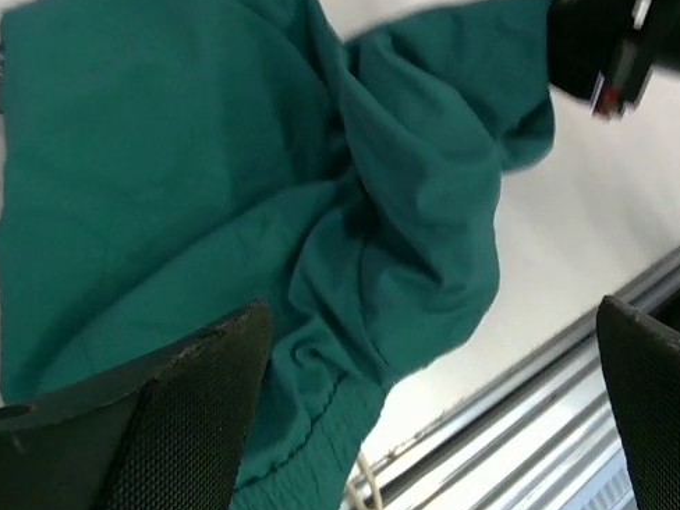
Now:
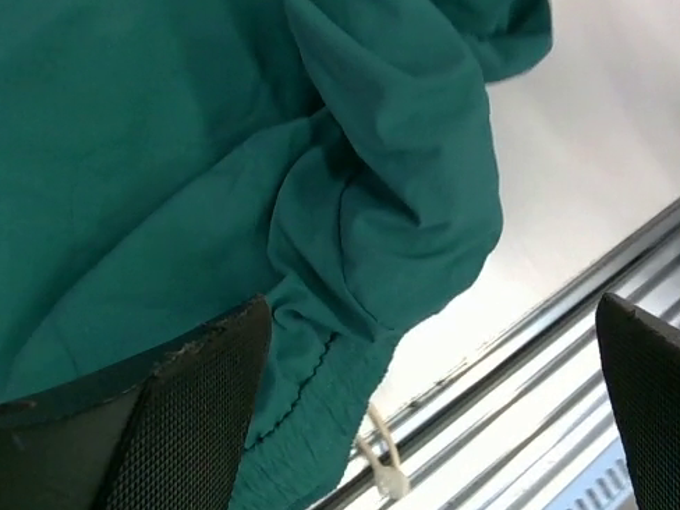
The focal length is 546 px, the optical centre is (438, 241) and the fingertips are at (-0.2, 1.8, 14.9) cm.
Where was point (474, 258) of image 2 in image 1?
[472, 317]
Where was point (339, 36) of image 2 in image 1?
[389, 121]
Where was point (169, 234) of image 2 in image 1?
[199, 271]
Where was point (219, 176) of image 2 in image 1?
[250, 223]
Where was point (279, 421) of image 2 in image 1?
[293, 452]
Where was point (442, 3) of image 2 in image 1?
[473, 106]
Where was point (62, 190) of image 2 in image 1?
[102, 221]
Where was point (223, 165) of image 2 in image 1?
[253, 214]
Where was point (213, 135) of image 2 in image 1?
[239, 189]
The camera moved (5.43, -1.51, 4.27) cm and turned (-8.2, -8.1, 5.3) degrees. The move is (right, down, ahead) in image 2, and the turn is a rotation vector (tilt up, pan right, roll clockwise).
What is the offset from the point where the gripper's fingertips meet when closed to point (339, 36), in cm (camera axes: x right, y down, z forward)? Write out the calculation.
Same point in image 1: (389, 121)
Lens distortion: small
Without the rotation = (389, 121) rotated by (8.2, 8.1, -5.3) degrees = (451, 38)
Parallax in x = 451 − 339 = 112 px
Pixels from centre = 451 − 438 = 13 px
Depth = (focal length × move right − pixels from centre × move ahead) / parallax = (546 × 5.43 − 13 × 4.27) / 112 = (2964.78 − 55.51) / 112 = 2909.27 / 112 = 26.0 cm
Right of the camera = (x − centre x) × depth / focal length = (339 − 438) × 26.0 / 546 = -4.7 cm
Down from the camera = (y − centre y) × depth / focal length = (36 − 241) × 26.0 / 546 = -9.8 cm
Offset = (right, down, depth) − fingertips = (-4.7, -9.8, 26.0) − (-0.2, 1.8, 14.9) = (-4.5, -11.6, 11.1) cm
Between the fingers? no
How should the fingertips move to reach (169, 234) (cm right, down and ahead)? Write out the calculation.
Same point in image 1: (199, 271)
Lens distortion: small
Without the rotation = (199, 271) rotated by (8.2, 8.1, -5.3) degrees = (286, 211)
Parallax in x = 286 − 169 = 117 px
Pixels from centre = 286 − 438 = -152 px
Depth = (focal length × move right − pixels from centre × move ahead) / parallax = (546 × 5.43 − (-152) × 4.27) / 117 = (2964.78 − (-649.04)) / 117 = 3613.82 / 117 = 30.9 cm
Right of the camera = (x − centre x) × depth / focal length = (169 − 438) × 30.9 / 546 = -15.2 cm
Down from the camera = (y − centre y) × depth / focal length = (234 − 241) × 30.9 / 546 = -0.4 cm
Offset = (right, down, depth) − fingertips = (-15.2, -0.4, 30.9) − (-0.2, 1.8, 14.9) = (-15.0, -2.2, 16.0) cm
Between the fingers? no
